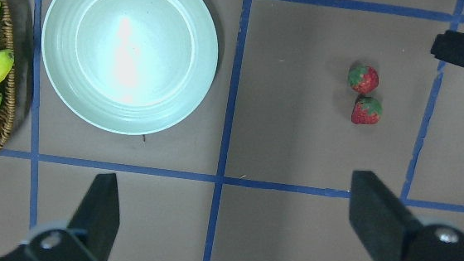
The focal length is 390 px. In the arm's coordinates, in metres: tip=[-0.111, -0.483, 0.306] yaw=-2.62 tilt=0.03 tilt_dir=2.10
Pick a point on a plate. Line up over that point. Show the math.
Plate: at (130, 46)
Where the gripper would land: (220, 59)
Gap right in the image: about -0.104 m
Gap up in the image: about 0.018 m
Image right, in the arm's axes = (cos(yaw), sin(yaw)) = (cos(-2.62), sin(-2.62)) = (-0.867, -0.498)
Image up, in the arm's axes = (-sin(yaw), cos(yaw)) = (0.498, -0.867)
Move = gap right * image right + gap up * image up = -0.104 * (-0.867, -0.498) + 0.018 * (0.498, -0.867) = (0.099, 0.036) m
Target = tip + move = (-0.111, -0.483) + (0.099, 0.036) = (-0.012, -0.447) m
Length of the move = sqrt(0.099^2 + 0.036^2) = 0.105 m
Lined up already (within 0.02 m)? 0.105 >= 0.02, so no
